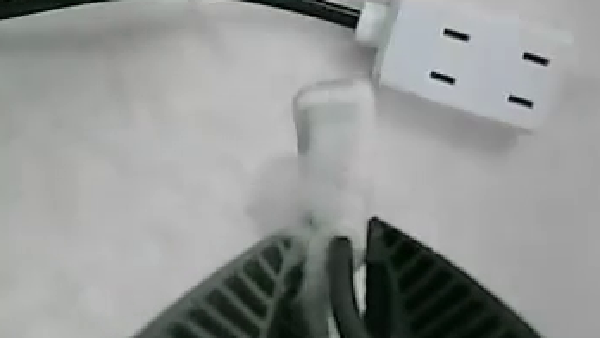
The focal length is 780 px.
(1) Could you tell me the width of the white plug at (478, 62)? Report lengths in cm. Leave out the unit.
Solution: 2.8
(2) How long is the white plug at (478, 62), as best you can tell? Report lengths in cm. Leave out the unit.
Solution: 6.1
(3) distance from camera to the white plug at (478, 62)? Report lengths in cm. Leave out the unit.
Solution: 22.2
